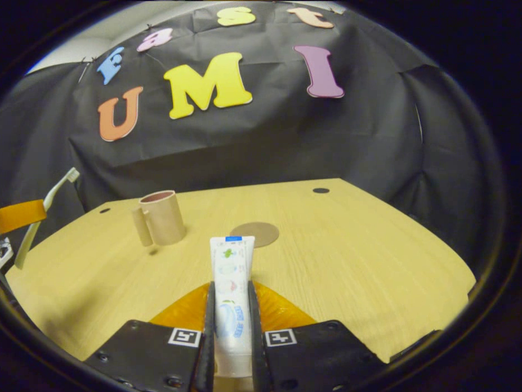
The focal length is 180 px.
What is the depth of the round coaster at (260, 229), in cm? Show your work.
Physical size ≈ 9.2 cm
Opposite edges: (230, 235), (278, 235)
Apparent size = 278 - 230 = 48 px
Depth = focal length × physical size / apparent size = 180 × 9.2 / 48 = 34.5 cm
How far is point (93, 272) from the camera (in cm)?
24.1
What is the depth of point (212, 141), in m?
0.658
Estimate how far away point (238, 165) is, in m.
0.687
